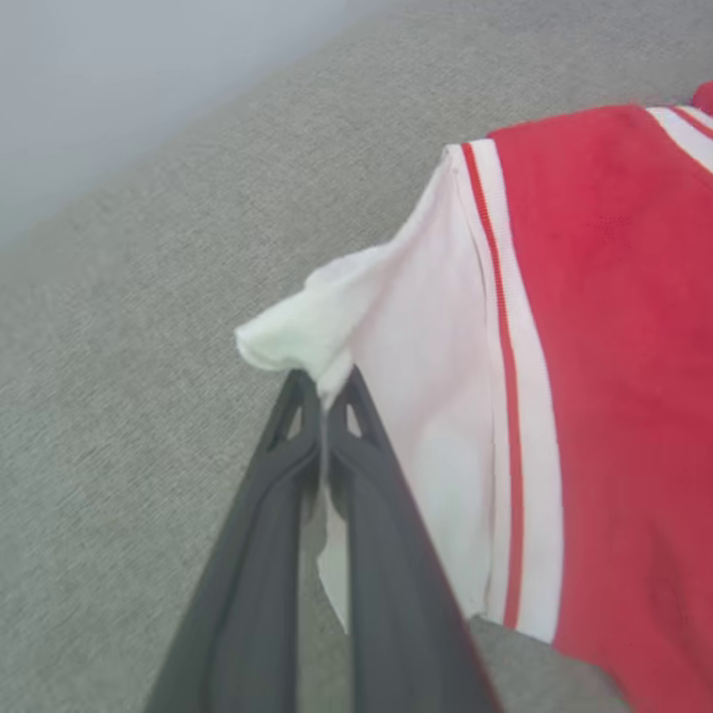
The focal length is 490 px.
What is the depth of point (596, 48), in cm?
27.1
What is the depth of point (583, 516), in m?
0.145
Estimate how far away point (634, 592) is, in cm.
13.7
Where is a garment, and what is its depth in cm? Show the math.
Pixel: (655, 323)
Edge pixels: (608, 108), (608, 670)
Size in the image = 670 - 108 = 562 px
Physical size ≈ 19.1 cm
Distance = focal length × physical size / size in the image = 490 × 19.1 / 562 = 16.7 cm
